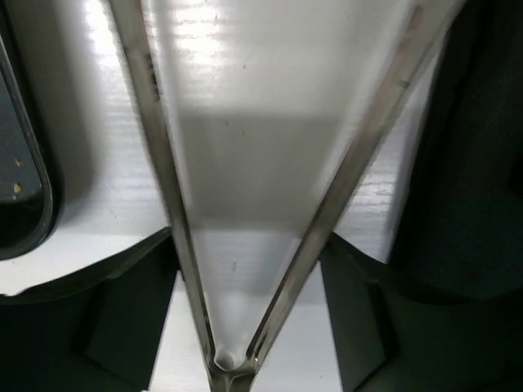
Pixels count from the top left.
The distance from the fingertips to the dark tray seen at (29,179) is 10 cm.
